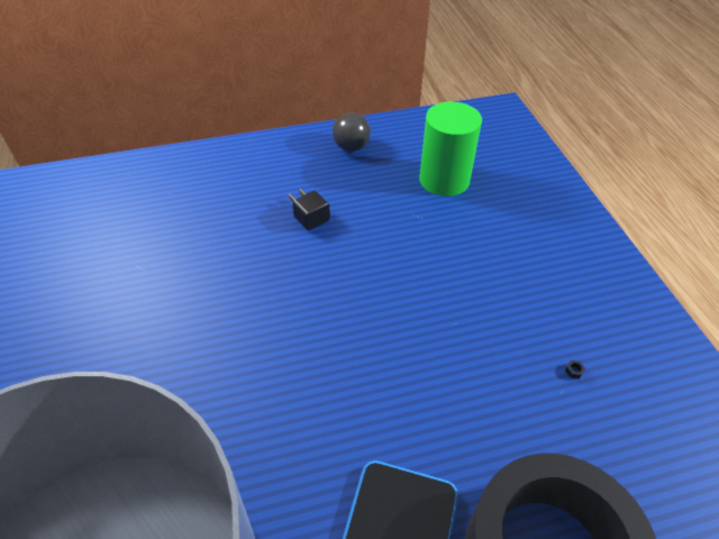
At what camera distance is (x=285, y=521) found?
1.288ft

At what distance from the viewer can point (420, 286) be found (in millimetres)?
527

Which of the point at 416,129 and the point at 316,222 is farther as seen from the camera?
the point at 416,129

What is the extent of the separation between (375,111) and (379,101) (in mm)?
23

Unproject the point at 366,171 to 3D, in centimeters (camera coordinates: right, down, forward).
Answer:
(0.8, -10.8, 63.2)

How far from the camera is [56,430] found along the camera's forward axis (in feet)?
1.21

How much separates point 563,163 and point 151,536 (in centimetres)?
53.9

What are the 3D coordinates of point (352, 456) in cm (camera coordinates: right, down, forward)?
(-0.5, 13.8, 42.2)

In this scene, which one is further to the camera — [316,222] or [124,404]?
[316,222]

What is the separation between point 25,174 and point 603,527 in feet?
2.10

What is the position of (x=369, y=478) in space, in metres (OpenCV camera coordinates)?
(0.007, 0.147, 0.404)

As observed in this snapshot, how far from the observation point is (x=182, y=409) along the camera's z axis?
32.5cm

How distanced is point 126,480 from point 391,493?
187mm

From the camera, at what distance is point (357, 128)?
622 millimetres

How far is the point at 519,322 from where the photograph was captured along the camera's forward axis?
50.1 cm

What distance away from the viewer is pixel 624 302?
516 mm

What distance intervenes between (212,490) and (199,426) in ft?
0.35

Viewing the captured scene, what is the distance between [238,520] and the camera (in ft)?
0.93

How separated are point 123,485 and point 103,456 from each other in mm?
25

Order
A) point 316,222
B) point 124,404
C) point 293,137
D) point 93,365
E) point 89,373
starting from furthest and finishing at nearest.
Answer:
point 293,137 → point 316,222 → point 93,365 → point 124,404 → point 89,373

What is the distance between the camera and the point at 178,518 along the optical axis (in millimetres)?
390

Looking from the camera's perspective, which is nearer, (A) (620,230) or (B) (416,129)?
(A) (620,230)

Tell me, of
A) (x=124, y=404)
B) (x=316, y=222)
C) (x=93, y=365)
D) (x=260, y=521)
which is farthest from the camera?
(x=316, y=222)
